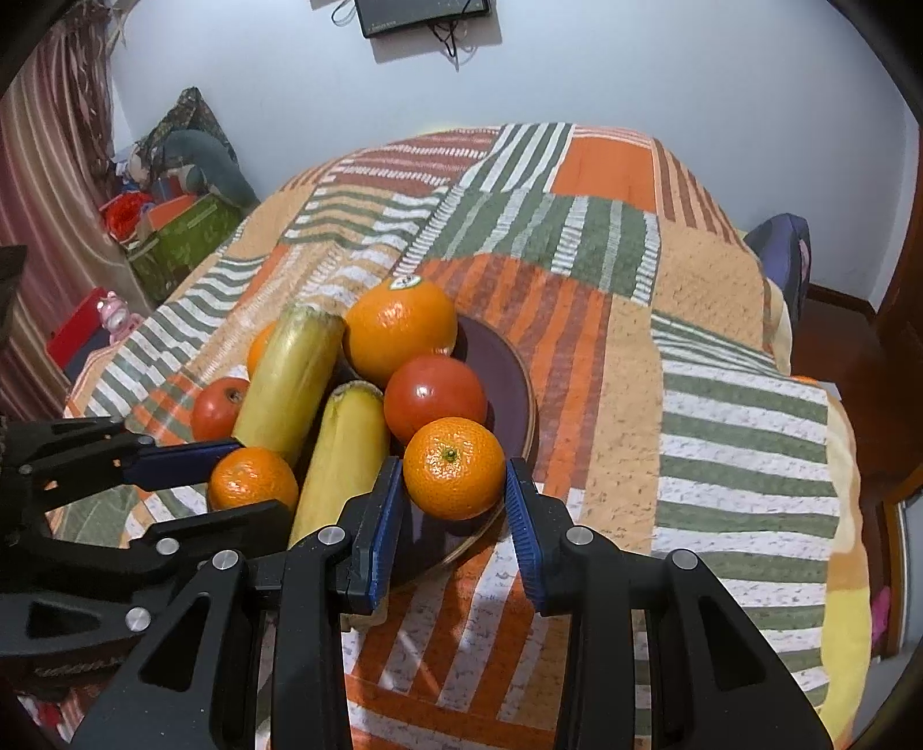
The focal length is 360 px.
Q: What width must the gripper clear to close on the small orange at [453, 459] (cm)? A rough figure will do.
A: 3 centimeters
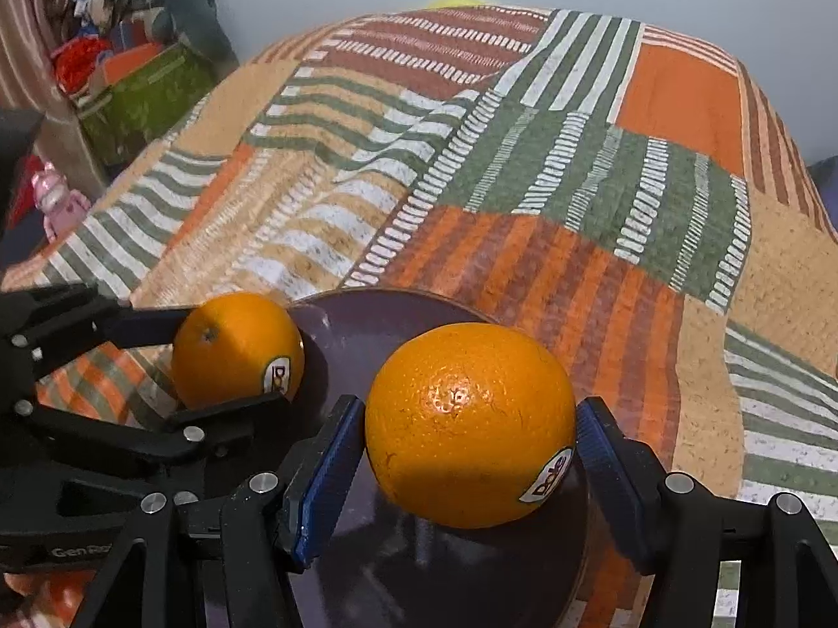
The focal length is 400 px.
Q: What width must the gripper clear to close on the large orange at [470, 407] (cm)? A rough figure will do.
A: 6 centimeters
